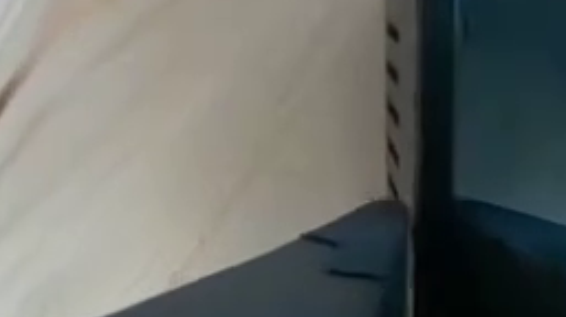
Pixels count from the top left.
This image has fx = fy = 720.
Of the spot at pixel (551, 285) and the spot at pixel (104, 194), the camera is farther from the spot at pixel (104, 194).
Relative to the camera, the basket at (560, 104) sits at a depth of 147 millimetres.
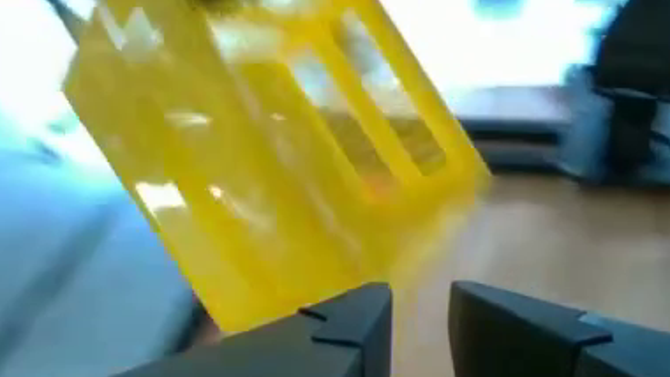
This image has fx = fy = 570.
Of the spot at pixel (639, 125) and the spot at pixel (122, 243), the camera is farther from the spot at pixel (122, 243).
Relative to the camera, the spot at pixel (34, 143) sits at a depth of 2611 millimetres.
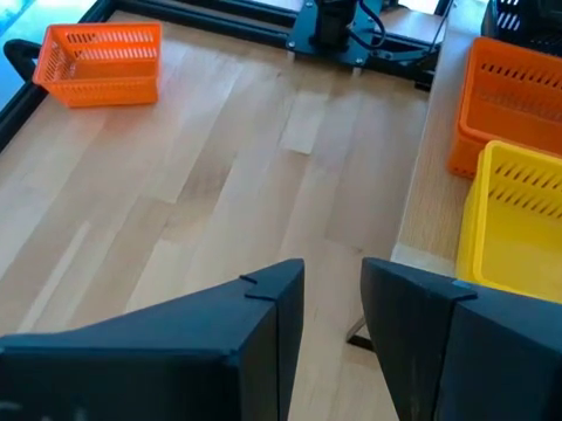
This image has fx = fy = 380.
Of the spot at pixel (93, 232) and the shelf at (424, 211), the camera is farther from the spot at pixel (93, 232).
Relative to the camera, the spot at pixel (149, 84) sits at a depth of 530 millimetres.
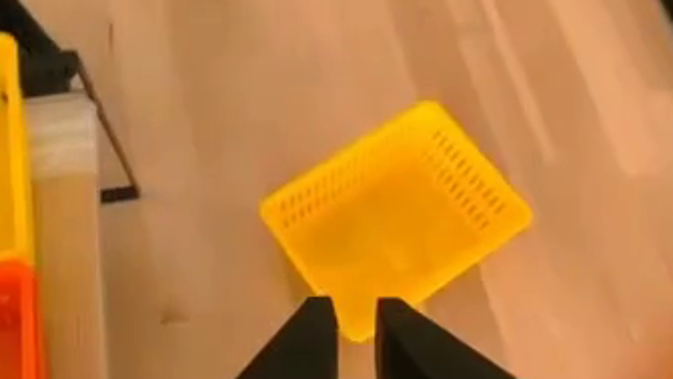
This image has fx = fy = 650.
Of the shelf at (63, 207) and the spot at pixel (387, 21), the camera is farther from the spot at pixel (387, 21).
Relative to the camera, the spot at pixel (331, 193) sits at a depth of 479 millimetres.
